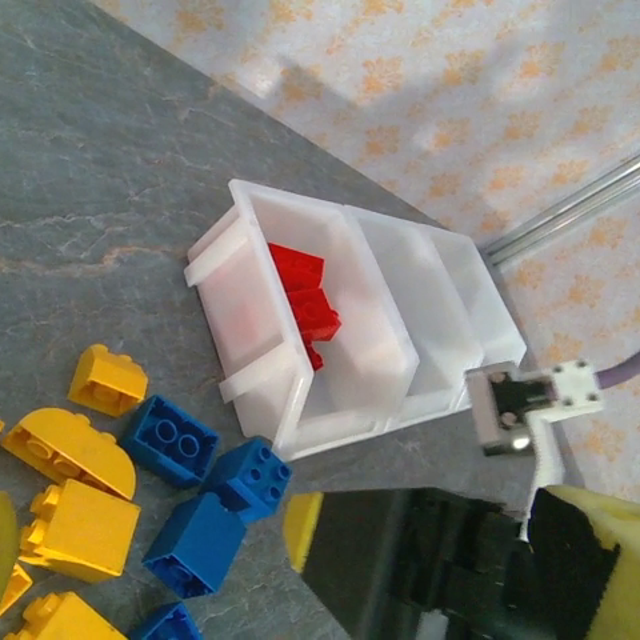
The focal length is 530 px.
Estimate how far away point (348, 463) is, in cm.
41.1
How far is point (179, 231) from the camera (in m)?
0.408
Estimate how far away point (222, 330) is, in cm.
37.0
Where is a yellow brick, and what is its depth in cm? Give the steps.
Location: (80, 532)
Edges: (65, 574), (91, 487)
Span in the image = √((91 - 65)² + (574 - 487)²) = 91 px
True span ≈ 4.1 cm
Depth = focal length × true span / span in the image = 530 × 4.1 / 91 = 23.9 cm
